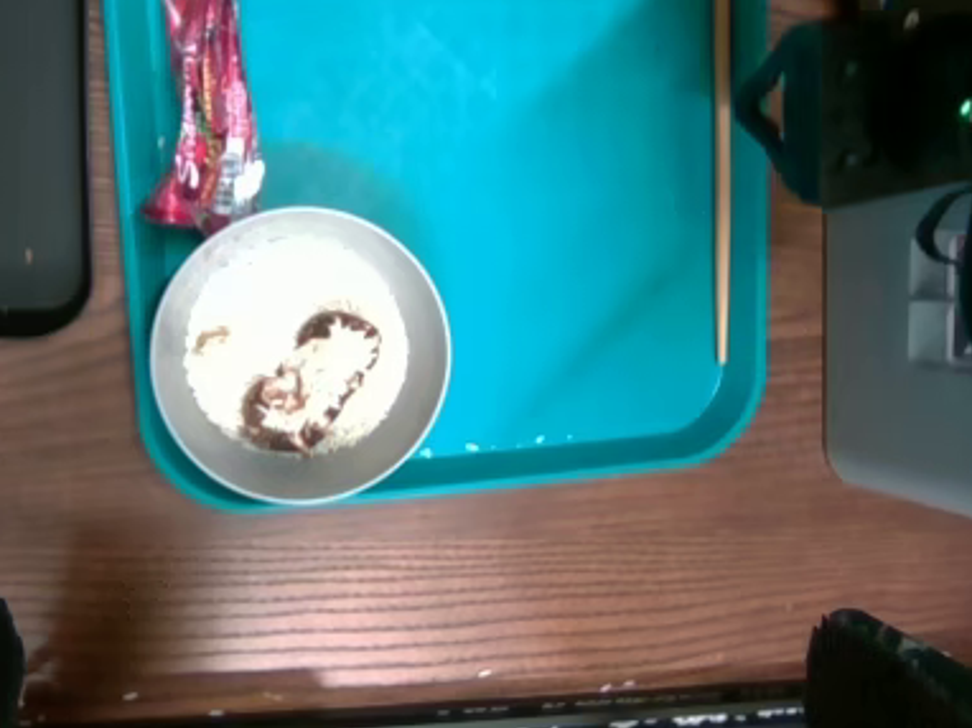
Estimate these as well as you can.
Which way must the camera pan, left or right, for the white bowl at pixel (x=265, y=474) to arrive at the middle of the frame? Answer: Left
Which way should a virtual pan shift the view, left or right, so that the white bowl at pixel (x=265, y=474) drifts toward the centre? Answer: Left
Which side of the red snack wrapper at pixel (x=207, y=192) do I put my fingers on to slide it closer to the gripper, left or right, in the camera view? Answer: Left
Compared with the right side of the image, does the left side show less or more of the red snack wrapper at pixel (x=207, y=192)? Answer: More
